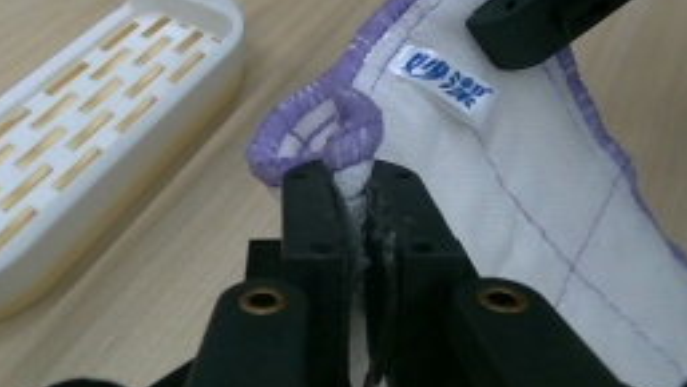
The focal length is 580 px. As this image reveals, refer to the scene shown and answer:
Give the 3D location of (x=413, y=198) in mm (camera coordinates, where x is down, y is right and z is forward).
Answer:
(1, 11, 92)

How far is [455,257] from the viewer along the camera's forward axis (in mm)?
77

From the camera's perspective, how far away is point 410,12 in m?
0.141

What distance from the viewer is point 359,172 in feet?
0.393

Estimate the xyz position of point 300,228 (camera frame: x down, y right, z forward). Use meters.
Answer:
(0.005, -0.006, 0.085)

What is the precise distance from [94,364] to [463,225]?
11.6 centimetres

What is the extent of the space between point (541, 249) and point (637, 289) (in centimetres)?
4.0

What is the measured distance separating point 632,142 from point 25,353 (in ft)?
0.798

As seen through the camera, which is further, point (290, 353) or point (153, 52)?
point (153, 52)

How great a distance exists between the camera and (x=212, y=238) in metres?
0.201

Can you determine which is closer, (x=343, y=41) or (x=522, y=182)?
(x=522, y=182)

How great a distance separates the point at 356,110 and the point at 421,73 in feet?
0.063

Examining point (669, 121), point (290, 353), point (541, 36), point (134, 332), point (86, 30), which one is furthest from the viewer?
point (669, 121)

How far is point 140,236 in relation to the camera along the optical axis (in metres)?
0.198

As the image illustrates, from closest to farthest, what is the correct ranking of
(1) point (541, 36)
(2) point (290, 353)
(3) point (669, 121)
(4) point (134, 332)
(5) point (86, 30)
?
(2) point (290, 353), (1) point (541, 36), (4) point (134, 332), (5) point (86, 30), (3) point (669, 121)

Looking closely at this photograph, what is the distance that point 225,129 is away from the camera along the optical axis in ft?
0.759

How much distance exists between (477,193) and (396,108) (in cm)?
3.0

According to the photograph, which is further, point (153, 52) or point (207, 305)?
point (153, 52)

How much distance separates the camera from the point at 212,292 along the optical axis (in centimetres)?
18.9

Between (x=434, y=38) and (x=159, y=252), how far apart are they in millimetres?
116

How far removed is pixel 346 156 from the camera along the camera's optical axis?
12.0 centimetres

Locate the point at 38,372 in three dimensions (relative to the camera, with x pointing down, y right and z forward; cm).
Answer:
(5.3, -9.0, 16.7)

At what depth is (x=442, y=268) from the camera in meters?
0.077
